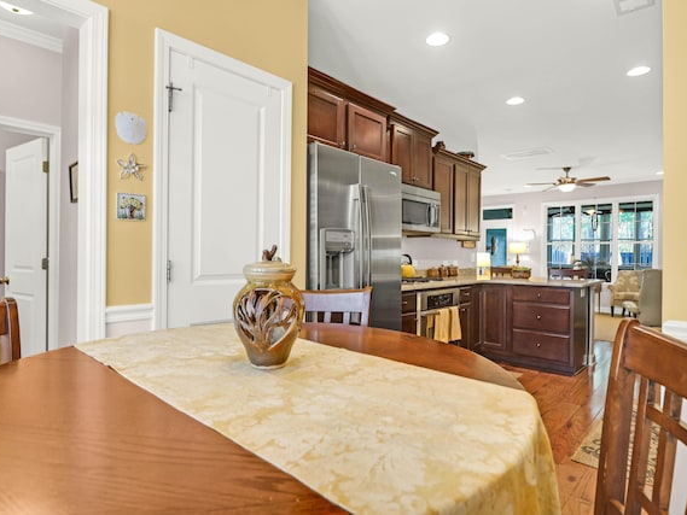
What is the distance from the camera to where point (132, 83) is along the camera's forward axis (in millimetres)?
1937

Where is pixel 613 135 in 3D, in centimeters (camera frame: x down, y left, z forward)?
(-154, -341, 516)

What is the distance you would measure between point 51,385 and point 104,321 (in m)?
1.08

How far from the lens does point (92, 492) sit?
485 mm

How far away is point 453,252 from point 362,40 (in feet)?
10.6

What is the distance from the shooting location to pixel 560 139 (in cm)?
535

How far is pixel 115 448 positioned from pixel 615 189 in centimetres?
1011

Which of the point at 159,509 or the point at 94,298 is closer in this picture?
the point at 159,509

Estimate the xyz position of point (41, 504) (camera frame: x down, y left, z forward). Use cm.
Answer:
(27, 33, 46)

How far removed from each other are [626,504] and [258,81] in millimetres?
2502

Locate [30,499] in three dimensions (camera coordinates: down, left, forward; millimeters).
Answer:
(273, 351, 470)

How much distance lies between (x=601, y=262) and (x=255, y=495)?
991 cm

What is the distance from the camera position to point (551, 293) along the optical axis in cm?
409

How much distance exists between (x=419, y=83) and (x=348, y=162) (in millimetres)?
1390

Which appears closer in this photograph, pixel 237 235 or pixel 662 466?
pixel 662 466

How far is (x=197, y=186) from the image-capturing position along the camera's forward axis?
219 cm

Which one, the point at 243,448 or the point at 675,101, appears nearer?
the point at 243,448

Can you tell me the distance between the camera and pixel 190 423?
68 cm

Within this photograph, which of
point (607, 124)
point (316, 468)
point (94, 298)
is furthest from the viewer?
point (607, 124)

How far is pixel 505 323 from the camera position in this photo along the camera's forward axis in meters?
4.37

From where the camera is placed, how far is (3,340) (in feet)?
3.78

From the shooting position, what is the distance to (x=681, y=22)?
4.60ft

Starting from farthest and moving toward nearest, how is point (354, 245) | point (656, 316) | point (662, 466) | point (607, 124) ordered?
point (656, 316) > point (607, 124) > point (354, 245) > point (662, 466)
